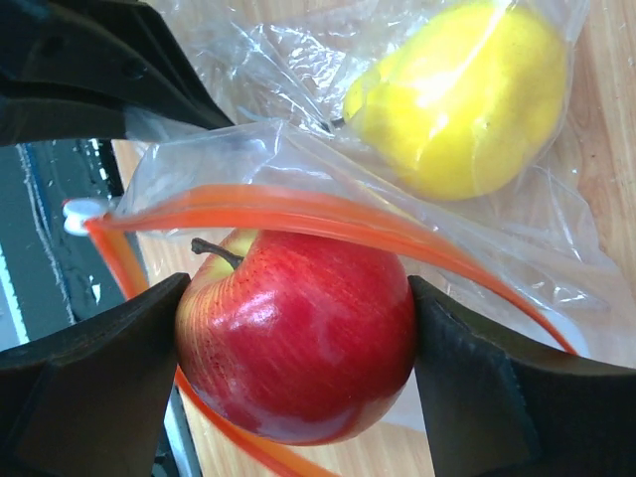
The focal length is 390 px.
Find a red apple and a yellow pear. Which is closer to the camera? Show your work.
Red apple: pixel (296, 338), depth ≈ 10.0 cm
Yellow pear: pixel (462, 104), depth ≈ 13.8 cm
Comparison: 10.0 < 13.8
Answer: red apple
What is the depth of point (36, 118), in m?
0.124
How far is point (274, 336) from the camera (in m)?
0.100
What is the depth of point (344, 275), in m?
0.107
